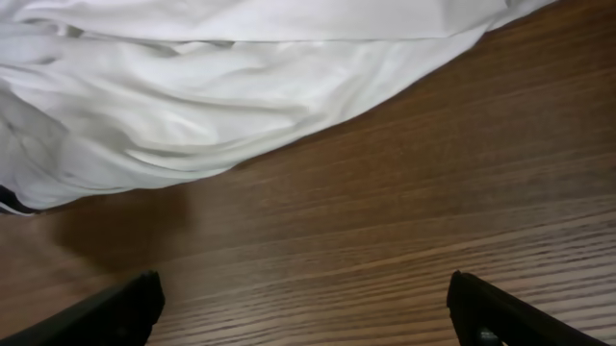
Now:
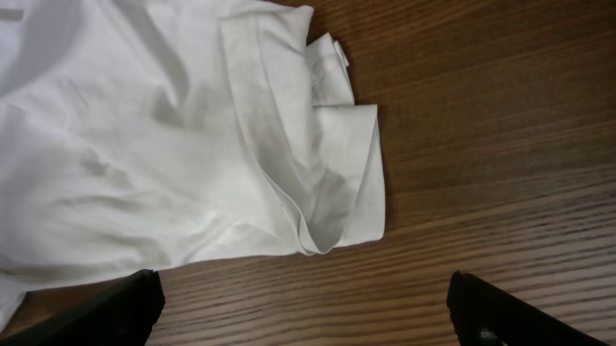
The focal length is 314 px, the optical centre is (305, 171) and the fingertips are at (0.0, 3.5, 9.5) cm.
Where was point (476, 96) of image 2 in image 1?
[476, 130]
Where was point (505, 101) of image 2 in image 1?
[503, 135]
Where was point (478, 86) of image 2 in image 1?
[477, 121]
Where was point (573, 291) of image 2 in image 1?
[576, 319]
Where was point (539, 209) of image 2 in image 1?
[539, 237]
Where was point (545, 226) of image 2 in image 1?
[546, 254]
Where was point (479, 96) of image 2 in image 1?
[478, 130]
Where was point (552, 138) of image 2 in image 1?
[549, 170]
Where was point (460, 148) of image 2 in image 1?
[461, 178]
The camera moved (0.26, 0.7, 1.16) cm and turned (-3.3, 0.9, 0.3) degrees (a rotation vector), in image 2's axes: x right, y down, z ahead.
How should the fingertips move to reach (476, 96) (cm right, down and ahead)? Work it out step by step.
In image 1: (476, 130)
Lens distortion: small
Corrected for the turn = (476, 130) rotated by (3.3, -0.9, -0.3) degrees = (471, 111)
Parallax in y = 111 - 96 = 15 px
Pixels from centre = 111 - 171 = -60 px
Depth = (focal length * move down - pixels from centre * move ahead) / parallax = (314 * 0.7 - (-60) * 1.16) / 15 = (219.8 - (-69.6)) / 15 = 289.4 / 15 = 19.3 cm
Right of the camera ≈ 10.7 cm
Down from the camera ≈ -4.7 cm
Offset = (right, down, depth) - fingertips = (10.7, -4.7, 19.3) - (0.0, 3.5, 9.5) = (10.7, -8.2, 9.8) cm
Would closing now pinch that exact spot? no
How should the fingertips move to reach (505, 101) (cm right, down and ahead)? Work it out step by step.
In image 1: (503, 135)
Lens distortion: small, but the shift is too small to rely on once the turn is undone
Depth by eye ≈ 18.9 cm
Right of the camera ≈ 12.2 cm
Down from the camera ≈ -4.3 cm
Offset = (right, down, depth) - fingertips = (12.2, -4.3, 18.9) - (0.0, 3.5, 9.5) = (12.2, -7.8, 9.4) cm
Would closing now pinch that exact spot? no
